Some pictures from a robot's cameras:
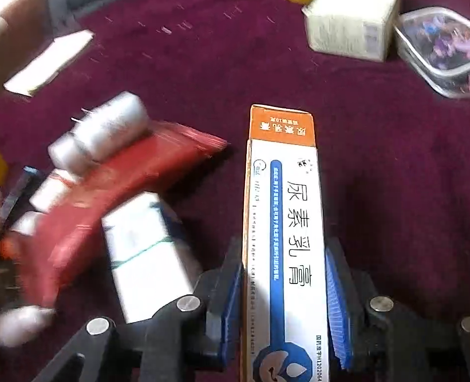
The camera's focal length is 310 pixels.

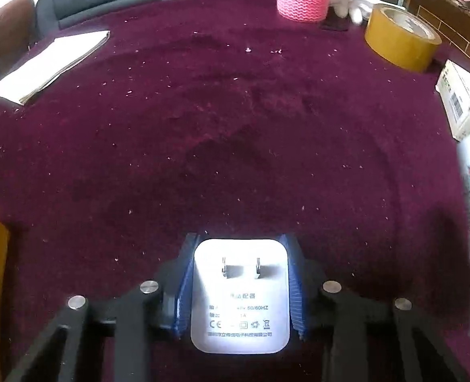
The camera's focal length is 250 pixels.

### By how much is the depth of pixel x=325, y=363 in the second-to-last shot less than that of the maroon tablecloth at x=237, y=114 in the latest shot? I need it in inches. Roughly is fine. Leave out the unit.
4

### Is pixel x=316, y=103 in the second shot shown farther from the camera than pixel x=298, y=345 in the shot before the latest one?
yes

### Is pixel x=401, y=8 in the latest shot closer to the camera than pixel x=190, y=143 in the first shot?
no

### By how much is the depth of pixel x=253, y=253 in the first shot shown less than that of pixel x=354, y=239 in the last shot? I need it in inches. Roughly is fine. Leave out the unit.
1

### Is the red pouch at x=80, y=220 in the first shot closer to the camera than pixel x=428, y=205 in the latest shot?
no

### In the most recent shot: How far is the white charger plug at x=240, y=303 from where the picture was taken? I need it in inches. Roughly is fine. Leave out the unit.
3

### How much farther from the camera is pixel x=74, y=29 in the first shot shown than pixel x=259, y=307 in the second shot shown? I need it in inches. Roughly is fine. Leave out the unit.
20

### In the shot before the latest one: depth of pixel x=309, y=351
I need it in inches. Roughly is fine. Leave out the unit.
4

